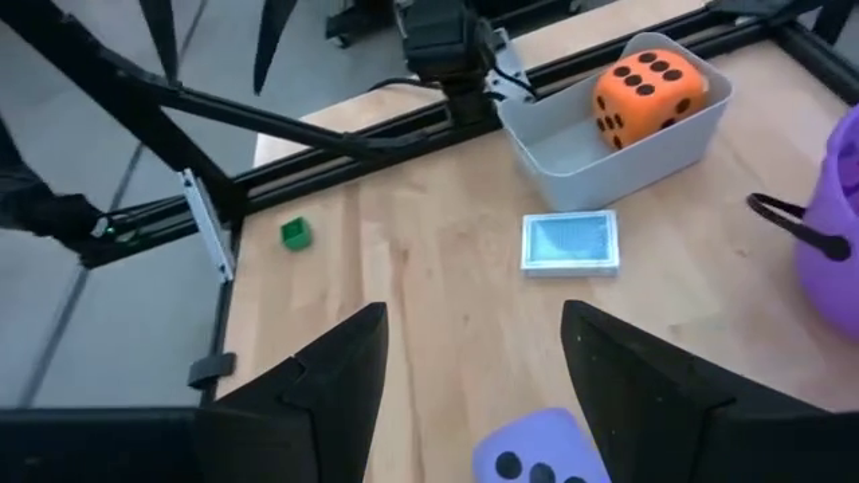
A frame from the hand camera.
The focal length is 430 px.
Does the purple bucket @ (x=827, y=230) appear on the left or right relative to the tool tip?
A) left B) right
B)

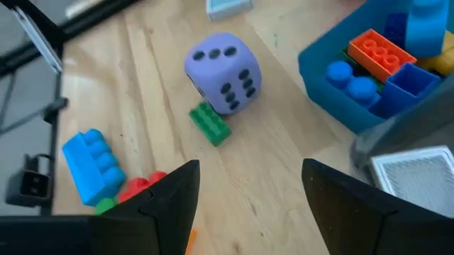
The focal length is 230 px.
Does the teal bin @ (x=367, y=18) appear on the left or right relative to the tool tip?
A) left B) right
B)

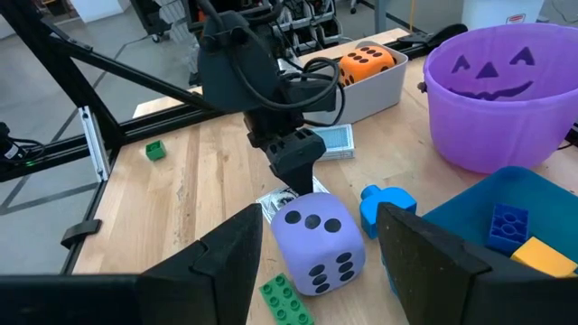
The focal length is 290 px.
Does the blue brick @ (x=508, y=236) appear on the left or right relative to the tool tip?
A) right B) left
A)

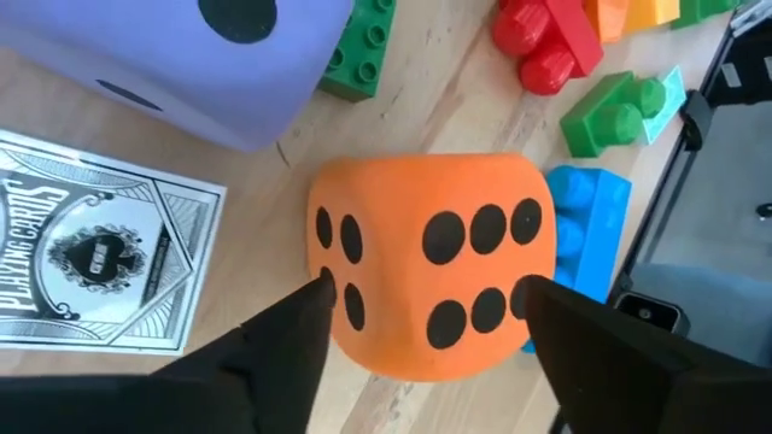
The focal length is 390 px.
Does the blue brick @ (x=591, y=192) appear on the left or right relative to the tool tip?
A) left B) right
B)

